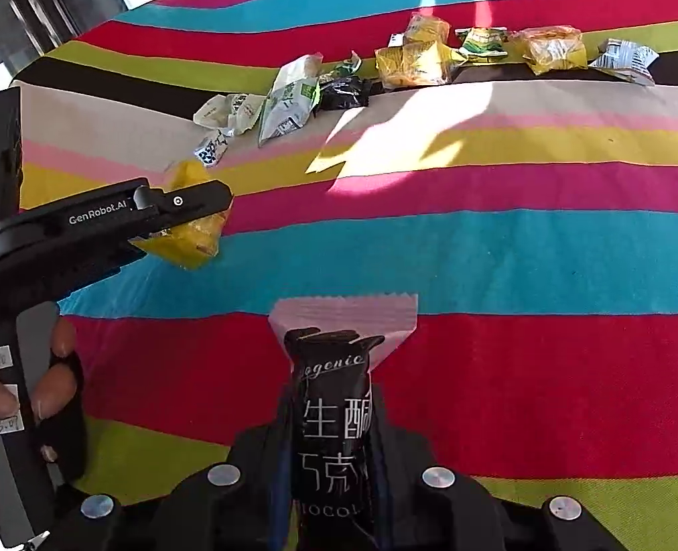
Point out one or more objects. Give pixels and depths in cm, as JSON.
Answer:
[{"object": "striped cloth", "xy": [599, 267], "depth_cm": 15.9}, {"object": "black chocolate bar", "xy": [334, 441], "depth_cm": 9.1}, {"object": "yellow packet", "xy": [187, 243], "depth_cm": 22.0}]

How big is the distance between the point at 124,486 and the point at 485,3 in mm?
519

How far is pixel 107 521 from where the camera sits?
0.06 meters

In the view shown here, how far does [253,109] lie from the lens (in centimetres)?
36.8

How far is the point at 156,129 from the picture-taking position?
0.38 metres

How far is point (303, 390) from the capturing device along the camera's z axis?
0.315 ft

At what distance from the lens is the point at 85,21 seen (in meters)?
0.72

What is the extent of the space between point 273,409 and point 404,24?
1.373 ft

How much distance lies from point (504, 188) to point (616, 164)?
7.6cm

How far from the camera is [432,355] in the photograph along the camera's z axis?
6.28 inches

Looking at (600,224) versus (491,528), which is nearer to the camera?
(491,528)

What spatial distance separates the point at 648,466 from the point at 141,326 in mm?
262

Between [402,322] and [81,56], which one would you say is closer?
[402,322]

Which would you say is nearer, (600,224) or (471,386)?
(471,386)

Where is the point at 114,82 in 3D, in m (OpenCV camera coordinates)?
(-0.238, -0.209, 0.360)

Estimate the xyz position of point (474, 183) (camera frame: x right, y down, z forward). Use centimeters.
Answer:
(7.6, -5.2, 22.1)

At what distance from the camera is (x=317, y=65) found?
38.2cm

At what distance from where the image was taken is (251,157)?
33.1 cm
